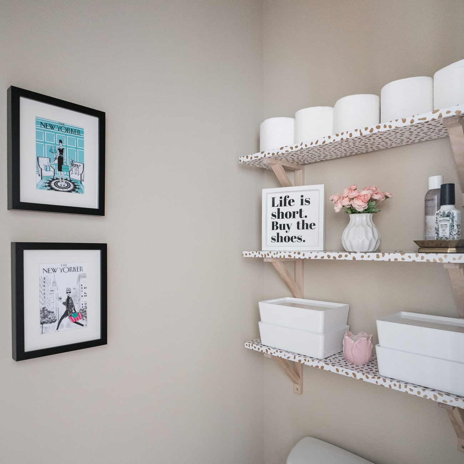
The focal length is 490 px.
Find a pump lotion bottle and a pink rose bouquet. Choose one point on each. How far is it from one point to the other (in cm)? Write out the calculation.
Pump lotion bottle: at (432, 205), depth ≈ 116.6 cm
Pink rose bouquet: at (359, 199), depth ≈ 122.0 cm
Difference in the image plane ≈ 15.8 cm
Depth difference = 122.0 - 116.6 = 5.4 cm
Total distance = √(difference in the image plane² + depth difference²) = √(15.8² + 5.4²) = 16.7 cm
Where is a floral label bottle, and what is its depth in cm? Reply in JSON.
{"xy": [448, 215], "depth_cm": 109.7}
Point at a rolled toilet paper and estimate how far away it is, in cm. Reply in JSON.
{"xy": [406, 97], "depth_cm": 114.0}
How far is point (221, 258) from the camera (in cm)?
147.8
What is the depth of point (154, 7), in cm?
130.2
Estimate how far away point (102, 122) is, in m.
1.18
